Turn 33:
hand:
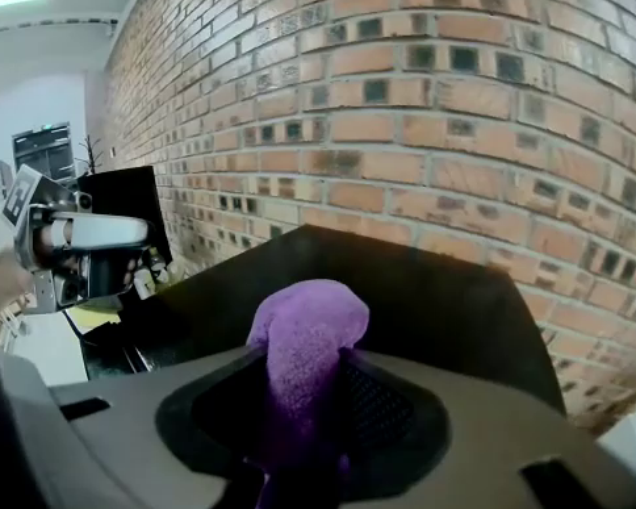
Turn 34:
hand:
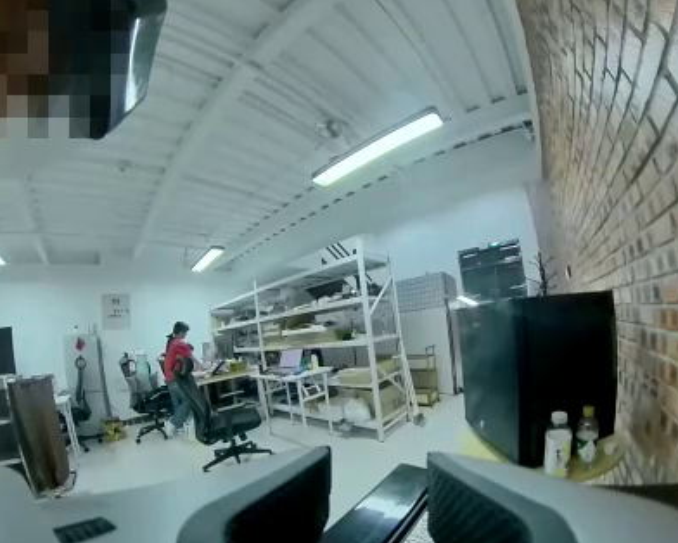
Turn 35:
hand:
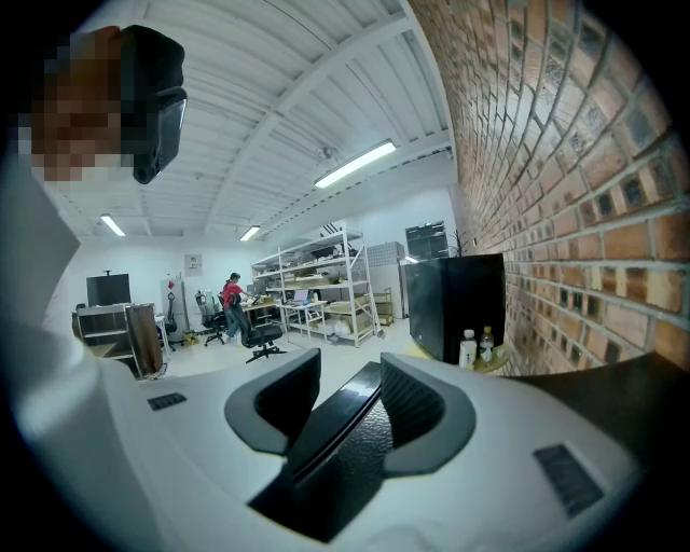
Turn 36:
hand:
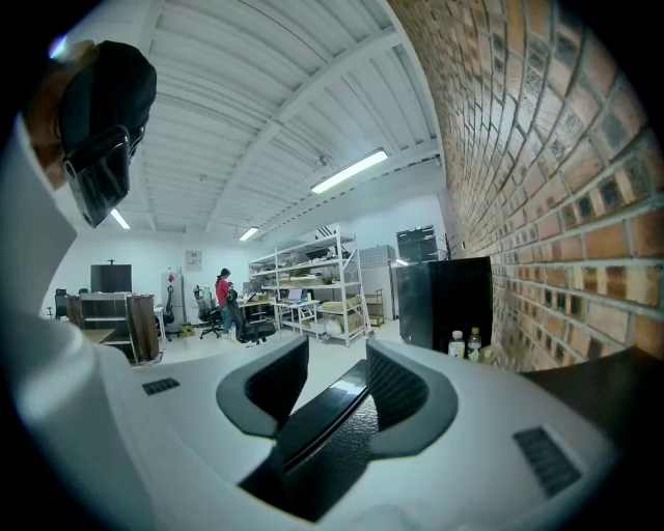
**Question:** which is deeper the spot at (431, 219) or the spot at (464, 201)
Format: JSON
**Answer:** {"estimate": "spot at (431, 219)"}

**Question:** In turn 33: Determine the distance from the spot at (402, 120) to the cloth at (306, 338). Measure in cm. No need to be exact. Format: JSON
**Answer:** {"estimate_cm": 35}

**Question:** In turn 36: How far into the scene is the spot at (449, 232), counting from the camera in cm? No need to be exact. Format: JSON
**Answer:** {"estimate_cm": 265}

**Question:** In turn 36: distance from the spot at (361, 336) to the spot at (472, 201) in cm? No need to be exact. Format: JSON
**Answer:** {"estimate_cm": 271}

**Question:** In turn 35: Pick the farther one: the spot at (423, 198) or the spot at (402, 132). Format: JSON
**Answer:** {"estimate": "spot at (423, 198)"}

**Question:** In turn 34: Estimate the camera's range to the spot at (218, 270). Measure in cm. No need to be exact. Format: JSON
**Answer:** {"estimate_cm": 498}

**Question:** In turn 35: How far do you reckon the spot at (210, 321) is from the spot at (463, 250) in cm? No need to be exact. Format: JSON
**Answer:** {"estimate_cm": 552}

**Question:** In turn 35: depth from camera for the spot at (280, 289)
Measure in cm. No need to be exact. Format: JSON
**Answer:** {"estimate_cm": 369}

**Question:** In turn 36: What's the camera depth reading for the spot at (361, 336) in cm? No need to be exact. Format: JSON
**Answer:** {"estimate_cm": 277}

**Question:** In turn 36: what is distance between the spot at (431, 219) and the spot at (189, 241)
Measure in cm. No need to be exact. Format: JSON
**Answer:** {"estimate_cm": 624}

